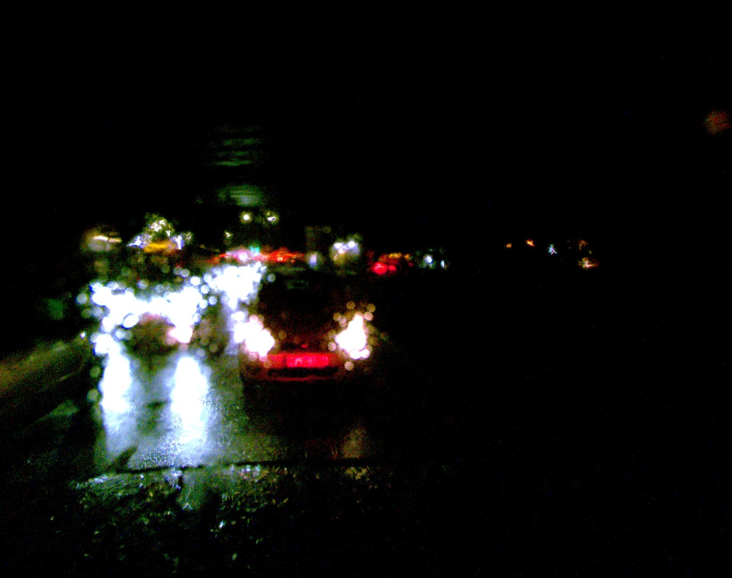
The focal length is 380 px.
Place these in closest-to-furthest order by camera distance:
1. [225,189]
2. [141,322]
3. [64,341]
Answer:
[64,341]
[141,322]
[225,189]

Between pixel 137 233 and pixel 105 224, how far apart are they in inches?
2203

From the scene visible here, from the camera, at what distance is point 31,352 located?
2.99 metres

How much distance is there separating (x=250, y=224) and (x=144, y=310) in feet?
238

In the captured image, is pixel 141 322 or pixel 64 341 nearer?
pixel 64 341

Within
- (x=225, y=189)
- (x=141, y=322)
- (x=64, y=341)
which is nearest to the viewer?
(x=64, y=341)

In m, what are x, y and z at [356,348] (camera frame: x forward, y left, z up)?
(4.96, 0.15, -0.74)

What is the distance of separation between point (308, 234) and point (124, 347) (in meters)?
34.6

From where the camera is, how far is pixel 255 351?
15.0 feet

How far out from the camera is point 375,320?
33.0ft

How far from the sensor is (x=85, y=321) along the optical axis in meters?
4.11

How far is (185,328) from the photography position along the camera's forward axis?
311 inches

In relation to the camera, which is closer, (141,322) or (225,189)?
(141,322)

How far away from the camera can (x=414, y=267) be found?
183 feet

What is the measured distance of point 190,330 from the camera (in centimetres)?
802

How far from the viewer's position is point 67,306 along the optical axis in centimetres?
393

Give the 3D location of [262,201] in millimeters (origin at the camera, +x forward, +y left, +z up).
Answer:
(20377, 5766, 4863)

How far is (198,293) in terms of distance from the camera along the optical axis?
8.92 metres

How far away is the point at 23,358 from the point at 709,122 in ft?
19.1

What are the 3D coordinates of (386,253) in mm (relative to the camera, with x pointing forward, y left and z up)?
(73522, -3374, 6807)

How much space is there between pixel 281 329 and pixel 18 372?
264cm

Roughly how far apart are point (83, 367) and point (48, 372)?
58cm
